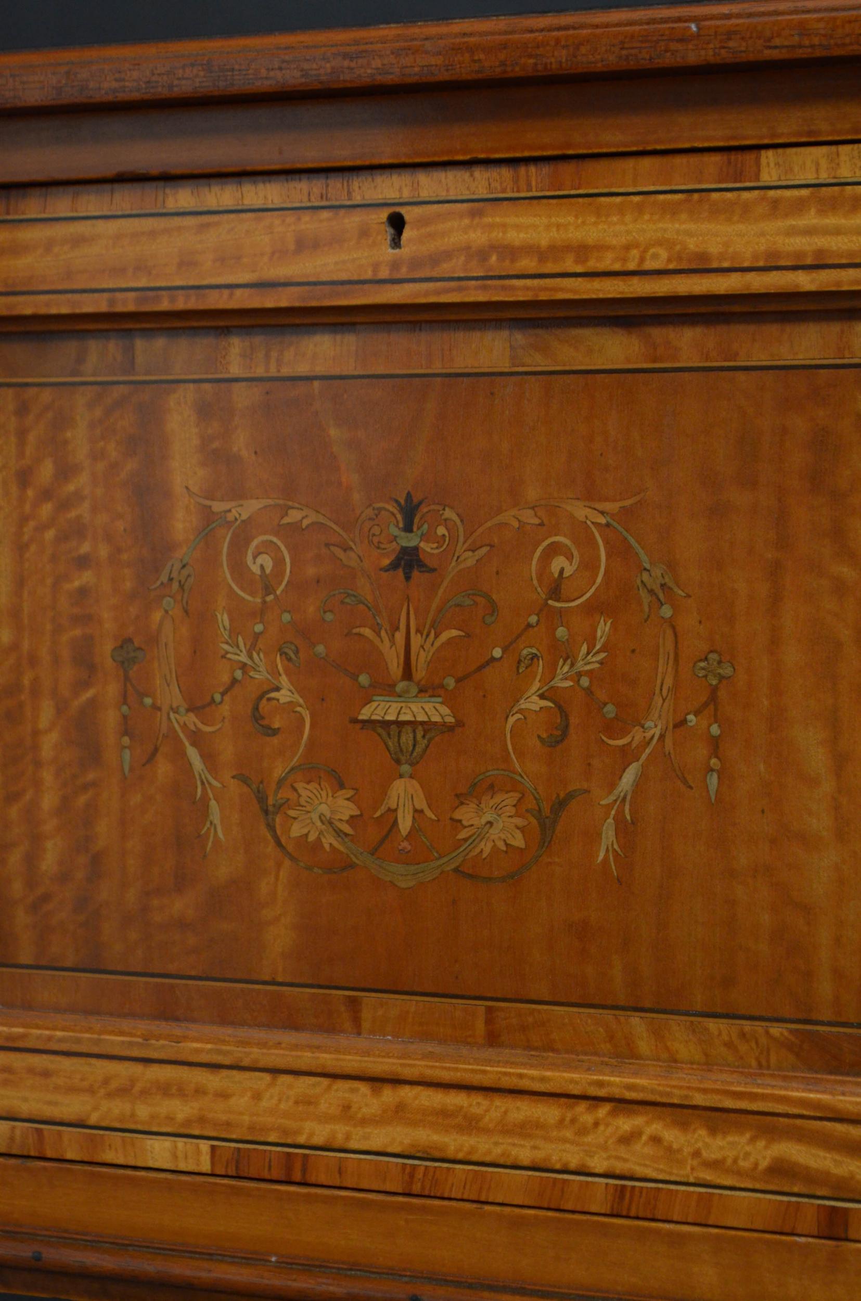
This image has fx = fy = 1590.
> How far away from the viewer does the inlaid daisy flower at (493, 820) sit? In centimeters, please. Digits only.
75.1
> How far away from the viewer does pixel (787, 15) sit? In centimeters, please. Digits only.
68.5
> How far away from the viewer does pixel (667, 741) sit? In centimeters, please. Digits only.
73.8
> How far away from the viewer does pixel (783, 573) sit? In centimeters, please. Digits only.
72.7
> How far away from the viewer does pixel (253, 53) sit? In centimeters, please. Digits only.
72.2
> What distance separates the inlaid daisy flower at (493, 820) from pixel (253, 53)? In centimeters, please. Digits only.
36.9
